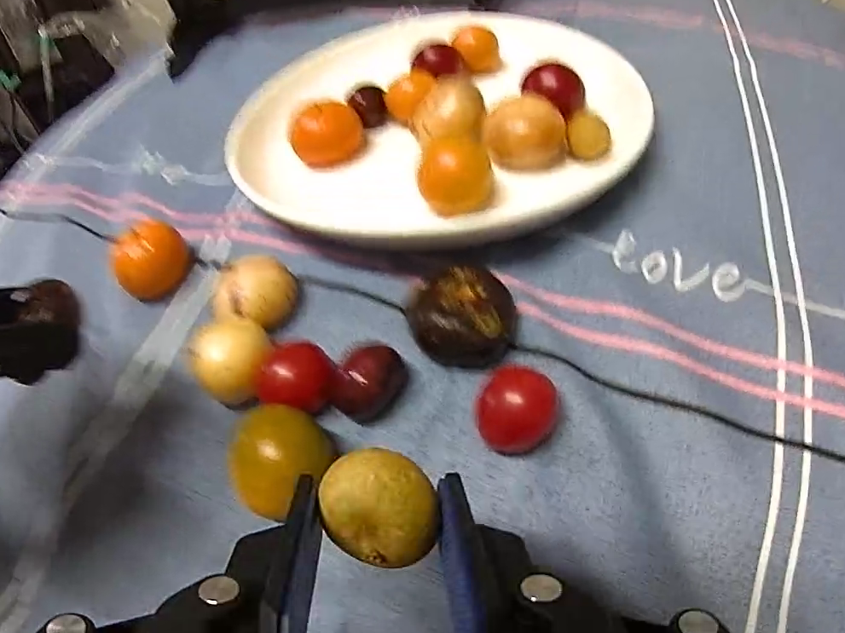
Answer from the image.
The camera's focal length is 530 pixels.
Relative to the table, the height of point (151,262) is 2.0 cm.
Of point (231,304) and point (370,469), point (370,469) is higher.
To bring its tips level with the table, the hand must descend 5.8 cm.
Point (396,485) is 8.2 cm above the table.
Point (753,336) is 0.0 cm above the table.
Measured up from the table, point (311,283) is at 0.0 cm.
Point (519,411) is 1.8 cm above the table.
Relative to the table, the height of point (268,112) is 2.1 cm.
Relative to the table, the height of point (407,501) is 8.0 cm.
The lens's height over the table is 18.3 cm.
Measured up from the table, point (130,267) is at 2.3 cm.
